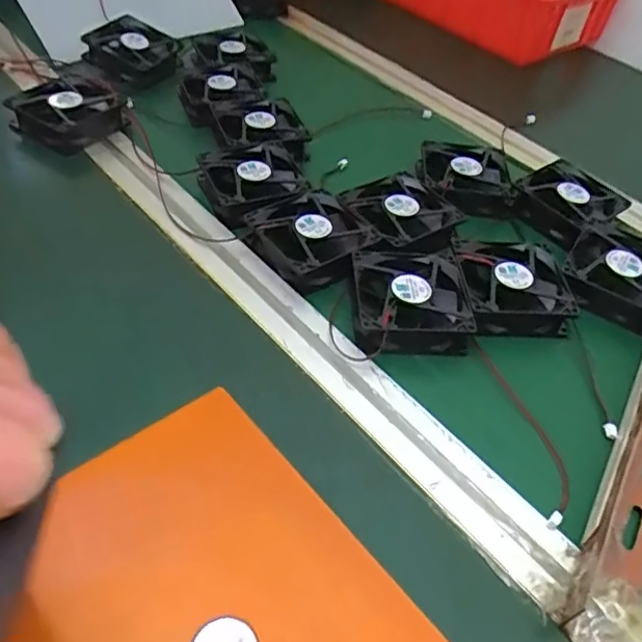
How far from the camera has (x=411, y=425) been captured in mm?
383

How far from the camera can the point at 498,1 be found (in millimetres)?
776

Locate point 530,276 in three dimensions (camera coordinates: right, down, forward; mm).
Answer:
(157, -33, 455)

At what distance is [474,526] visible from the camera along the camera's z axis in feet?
1.108

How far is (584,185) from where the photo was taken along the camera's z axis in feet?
1.761

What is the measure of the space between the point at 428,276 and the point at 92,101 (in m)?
0.359

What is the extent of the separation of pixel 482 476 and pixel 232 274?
0.759 ft

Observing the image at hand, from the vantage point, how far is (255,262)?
465 mm

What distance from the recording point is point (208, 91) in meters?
0.606

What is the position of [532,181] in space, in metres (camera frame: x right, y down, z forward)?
(0.191, -0.126, 0.546)

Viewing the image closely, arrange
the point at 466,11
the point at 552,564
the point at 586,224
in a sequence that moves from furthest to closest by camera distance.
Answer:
1. the point at 466,11
2. the point at 586,224
3. the point at 552,564

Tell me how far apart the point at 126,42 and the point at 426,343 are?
1.616ft

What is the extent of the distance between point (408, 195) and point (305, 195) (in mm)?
86

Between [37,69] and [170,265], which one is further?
[37,69]

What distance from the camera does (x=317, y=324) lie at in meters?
0.427

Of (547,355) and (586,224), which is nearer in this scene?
(547,355)

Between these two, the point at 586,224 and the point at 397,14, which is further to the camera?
the point at 397,14

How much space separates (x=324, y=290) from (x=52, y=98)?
0.325 metres

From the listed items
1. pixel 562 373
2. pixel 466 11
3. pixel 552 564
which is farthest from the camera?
pixel 466 11

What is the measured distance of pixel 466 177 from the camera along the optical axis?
1.797 feet

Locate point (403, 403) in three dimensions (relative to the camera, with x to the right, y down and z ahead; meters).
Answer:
(0.054, 0.054, 0.392)

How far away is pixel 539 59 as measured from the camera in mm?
794
